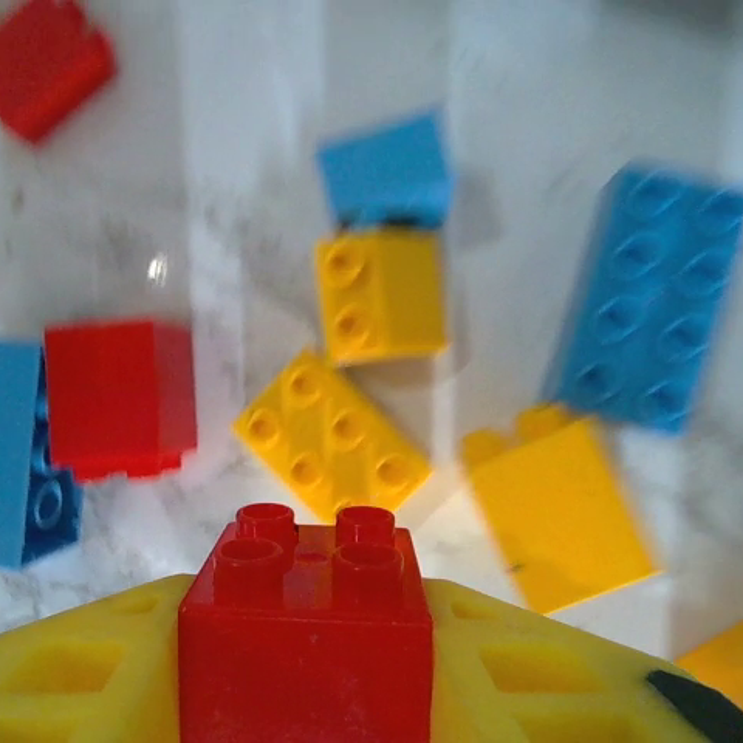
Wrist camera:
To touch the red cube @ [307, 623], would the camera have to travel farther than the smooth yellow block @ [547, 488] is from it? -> no
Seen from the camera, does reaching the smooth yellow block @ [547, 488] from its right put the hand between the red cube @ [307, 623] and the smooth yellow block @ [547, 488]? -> no
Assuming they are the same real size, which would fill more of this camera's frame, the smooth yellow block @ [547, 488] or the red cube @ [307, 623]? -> the red cube
